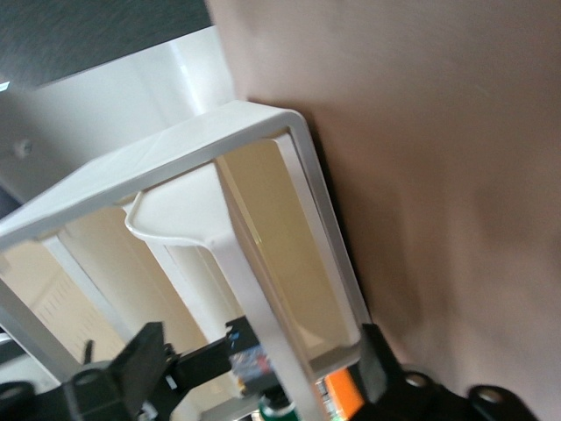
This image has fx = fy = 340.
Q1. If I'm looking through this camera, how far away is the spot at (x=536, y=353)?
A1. 124 mm

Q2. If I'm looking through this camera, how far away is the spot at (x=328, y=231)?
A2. 313 mm

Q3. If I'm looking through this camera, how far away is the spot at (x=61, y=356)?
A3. 313 mm

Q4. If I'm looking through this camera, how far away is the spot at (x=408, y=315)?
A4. 241 mm

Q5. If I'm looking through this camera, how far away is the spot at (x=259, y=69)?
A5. 393 mm

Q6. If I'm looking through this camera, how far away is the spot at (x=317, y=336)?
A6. 397 mm

